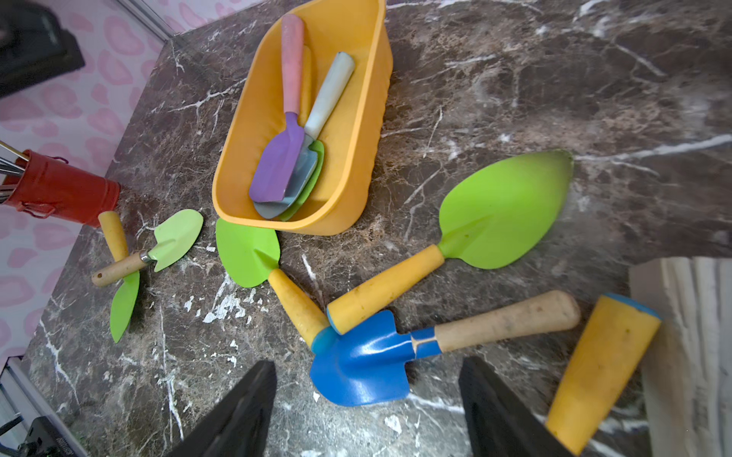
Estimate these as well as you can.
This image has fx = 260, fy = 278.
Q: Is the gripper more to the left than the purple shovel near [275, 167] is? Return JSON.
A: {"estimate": false}
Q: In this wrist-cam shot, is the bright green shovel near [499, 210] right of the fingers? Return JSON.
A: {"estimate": true}
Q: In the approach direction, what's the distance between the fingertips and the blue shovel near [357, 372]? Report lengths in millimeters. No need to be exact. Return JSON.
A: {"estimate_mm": 78}
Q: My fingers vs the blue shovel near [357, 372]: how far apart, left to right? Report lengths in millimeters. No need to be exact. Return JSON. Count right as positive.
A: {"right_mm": -6}
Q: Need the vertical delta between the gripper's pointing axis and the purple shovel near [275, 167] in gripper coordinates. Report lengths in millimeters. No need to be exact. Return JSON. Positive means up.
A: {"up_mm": 17}
